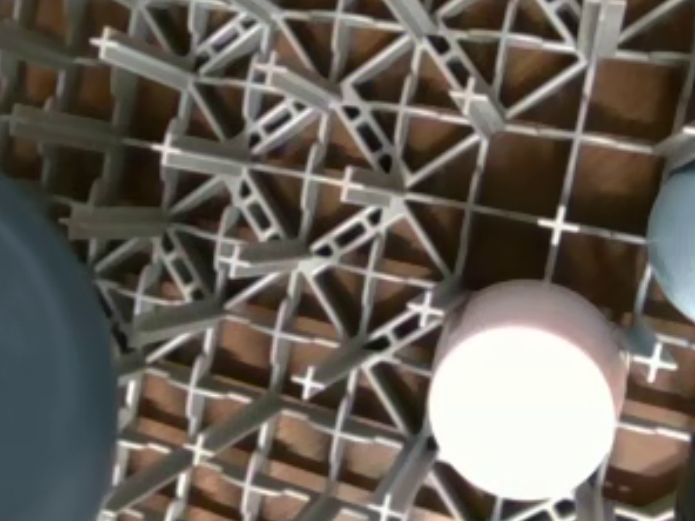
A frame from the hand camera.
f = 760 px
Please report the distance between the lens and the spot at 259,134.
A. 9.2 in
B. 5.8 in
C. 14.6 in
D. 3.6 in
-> C
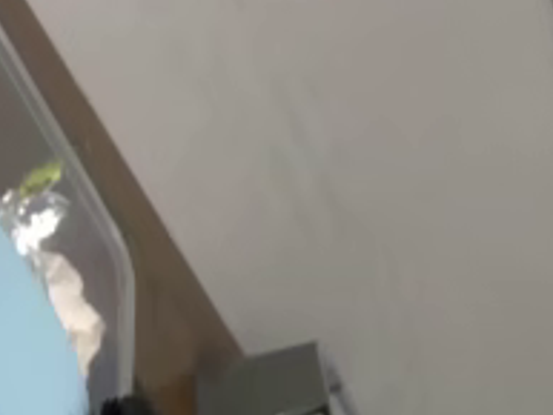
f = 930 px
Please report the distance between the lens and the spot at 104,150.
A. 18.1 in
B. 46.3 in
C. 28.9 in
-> C
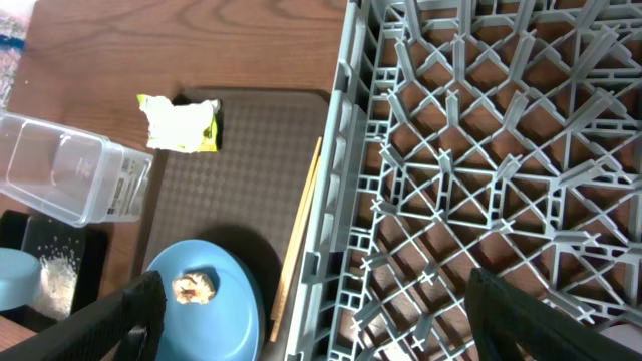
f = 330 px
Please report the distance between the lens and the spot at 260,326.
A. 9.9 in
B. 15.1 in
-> B
